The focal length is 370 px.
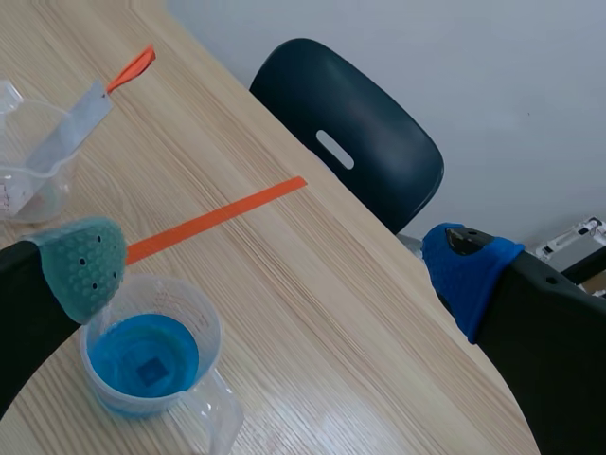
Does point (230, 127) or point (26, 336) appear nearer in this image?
point (26, 336)

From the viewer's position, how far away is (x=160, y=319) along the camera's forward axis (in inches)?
12.65

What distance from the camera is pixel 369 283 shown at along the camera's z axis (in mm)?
501

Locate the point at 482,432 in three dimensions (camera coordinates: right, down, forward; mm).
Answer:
(204, 243, 430)

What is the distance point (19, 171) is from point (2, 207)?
0.06 metres

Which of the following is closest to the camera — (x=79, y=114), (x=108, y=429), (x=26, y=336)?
(x=26, y=336)

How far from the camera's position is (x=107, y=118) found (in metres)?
0.49

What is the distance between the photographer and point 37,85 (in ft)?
1.54

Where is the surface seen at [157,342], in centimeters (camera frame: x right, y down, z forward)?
(-13.4, 10.4, 32.6)

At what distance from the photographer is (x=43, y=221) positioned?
0.36 metres

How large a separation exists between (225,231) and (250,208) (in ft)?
0.18

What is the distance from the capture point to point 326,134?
801 millimetres

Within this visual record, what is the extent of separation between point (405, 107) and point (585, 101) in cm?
57.4

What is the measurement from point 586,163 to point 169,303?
1611mm

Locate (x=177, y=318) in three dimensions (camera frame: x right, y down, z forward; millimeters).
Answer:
(-114, 80, 320)

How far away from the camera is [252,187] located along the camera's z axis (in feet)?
1.71

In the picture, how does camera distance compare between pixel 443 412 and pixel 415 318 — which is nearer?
pixel 443 412

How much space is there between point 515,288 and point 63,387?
33.9 centimetres

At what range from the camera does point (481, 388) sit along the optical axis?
0.47 meters

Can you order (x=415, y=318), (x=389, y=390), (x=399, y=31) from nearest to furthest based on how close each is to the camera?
(x=389, y=390) < (x=415, y=318) < (x=399, y=31)

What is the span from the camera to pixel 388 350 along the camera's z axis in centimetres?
44.6

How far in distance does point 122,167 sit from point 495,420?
55.1 cm

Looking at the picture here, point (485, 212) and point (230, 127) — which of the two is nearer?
point (230, 127)
